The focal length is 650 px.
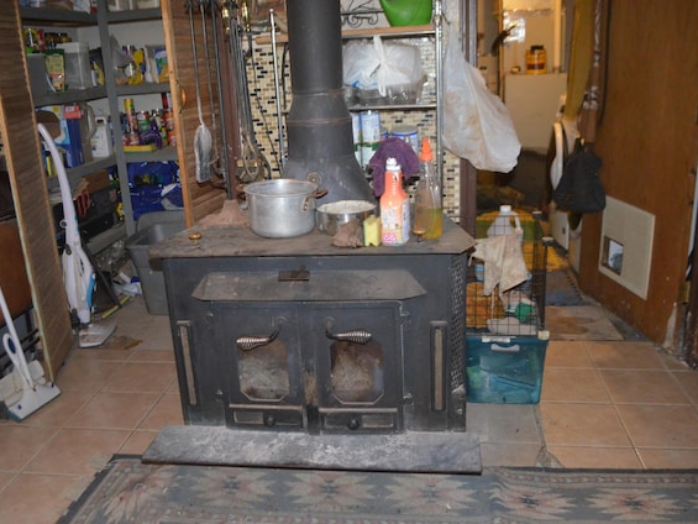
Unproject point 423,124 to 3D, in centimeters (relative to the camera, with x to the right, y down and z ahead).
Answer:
(32, -59, 282)

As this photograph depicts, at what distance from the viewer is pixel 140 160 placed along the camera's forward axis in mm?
3838

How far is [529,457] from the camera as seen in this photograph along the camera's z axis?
2207 millimetres

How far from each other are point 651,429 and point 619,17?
6.43 feet

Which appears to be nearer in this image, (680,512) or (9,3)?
(680,512)

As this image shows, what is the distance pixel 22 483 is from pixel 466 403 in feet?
5.06

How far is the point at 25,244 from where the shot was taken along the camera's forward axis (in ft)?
8.68

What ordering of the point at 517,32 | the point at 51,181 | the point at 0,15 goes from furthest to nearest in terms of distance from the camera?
the point at 517,32
the point at 51,181
the point at 0,15

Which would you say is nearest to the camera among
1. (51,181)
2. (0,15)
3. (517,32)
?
(0,15)

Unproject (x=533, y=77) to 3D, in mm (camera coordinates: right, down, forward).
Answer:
(1558, -1563, 5553)

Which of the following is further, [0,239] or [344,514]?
[0,239]

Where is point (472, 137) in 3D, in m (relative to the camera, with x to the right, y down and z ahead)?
(0.51, -0.51, 2.70)

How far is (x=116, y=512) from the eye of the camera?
2.02 m

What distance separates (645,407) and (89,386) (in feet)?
7.45

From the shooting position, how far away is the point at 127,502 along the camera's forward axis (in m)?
2.06

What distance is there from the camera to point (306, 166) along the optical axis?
2254 mm

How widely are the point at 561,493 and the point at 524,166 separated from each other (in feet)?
14.2

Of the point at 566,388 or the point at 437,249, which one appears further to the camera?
the point at 566,388

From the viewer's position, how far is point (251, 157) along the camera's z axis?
2426 millimetres

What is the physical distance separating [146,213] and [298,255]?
221 centimetres

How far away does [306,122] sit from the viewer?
221 cm

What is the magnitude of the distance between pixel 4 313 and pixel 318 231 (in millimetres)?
1324

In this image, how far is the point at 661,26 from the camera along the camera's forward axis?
9.25 feet
